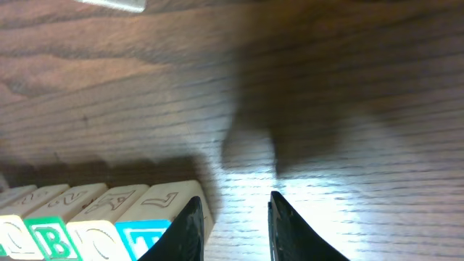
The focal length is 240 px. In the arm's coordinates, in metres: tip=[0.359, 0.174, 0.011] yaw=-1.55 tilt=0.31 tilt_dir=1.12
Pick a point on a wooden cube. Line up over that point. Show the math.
Wooden cube: pixel (142, 225)
Spot straight below the gripper: (241, 189)
Offset right in the image ≈ -0.034 m
Offset up in the image ≈ -0.005 m
Image right, in the arm's axes = (cos(yaw), sin(yaw)) = (cos(-1.55), sin(-1.55)) = (0.021, -1.000)
Image up, in the arm's axes = (-sin(yaw), cos(yaw)) = (1.000, 0.021)
Move = offset right × image right + offset up × image up = -0.034 × (0.021, -1.000) + (-0.005) × (1.000, 0.021) = (-0.006, 0.034) m
Goal = tip + move = (0.359, 0.174) + (-0.006, 0.034) = (0.353, 0.208) m
Length of the move = √((-0.006)² + 0.034²) = 0.035 m
Lined up before the move (within 0.02 m)? 0.035 ≥ 0.02, so no
